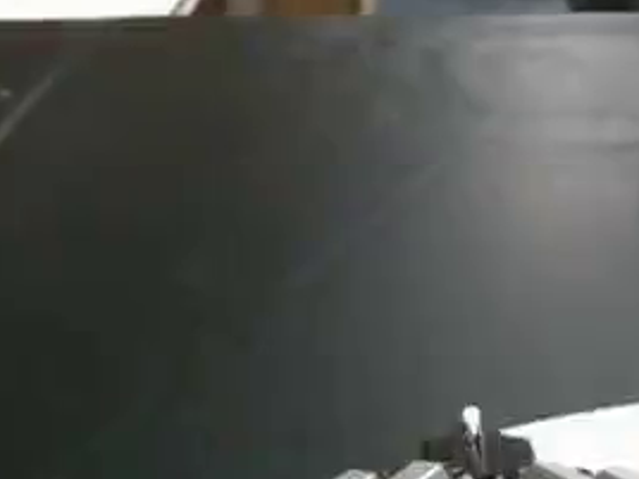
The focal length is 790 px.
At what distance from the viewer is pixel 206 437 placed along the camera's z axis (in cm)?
24.5

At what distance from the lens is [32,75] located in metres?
0.474

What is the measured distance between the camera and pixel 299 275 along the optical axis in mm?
305

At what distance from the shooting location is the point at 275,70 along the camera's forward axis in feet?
1.512

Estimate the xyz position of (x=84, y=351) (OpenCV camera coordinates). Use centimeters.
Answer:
(-7.8, 3.8, 28.0)

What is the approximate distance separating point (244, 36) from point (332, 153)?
0.161 m

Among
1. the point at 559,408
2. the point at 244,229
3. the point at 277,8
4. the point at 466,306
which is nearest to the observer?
the point at 559,408

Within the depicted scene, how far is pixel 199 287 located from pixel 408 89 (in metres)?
0.183

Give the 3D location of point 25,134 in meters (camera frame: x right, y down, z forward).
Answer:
(-0.142, -0.051, 0.414)

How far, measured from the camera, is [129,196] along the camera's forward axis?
361mm

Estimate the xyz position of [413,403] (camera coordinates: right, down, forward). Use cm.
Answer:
(3.0, 5.2, 24.6)

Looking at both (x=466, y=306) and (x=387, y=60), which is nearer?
(x=466, y=306)

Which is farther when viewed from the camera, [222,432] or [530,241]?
[530,241]

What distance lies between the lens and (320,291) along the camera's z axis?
29.6 centimetres

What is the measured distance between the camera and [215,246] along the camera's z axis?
12.74 inches

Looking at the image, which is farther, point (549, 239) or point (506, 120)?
point (506, 120)

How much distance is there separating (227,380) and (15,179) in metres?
0.172

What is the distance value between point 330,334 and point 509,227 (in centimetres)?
9.3

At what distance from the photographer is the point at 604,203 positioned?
32.5 cm

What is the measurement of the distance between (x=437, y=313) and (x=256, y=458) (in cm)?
8.3

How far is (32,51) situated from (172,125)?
14.3 cm

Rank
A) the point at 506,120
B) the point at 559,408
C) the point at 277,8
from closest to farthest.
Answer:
the point at 559,408, the point at 506,120, the point at 277,8

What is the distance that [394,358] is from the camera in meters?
0.263
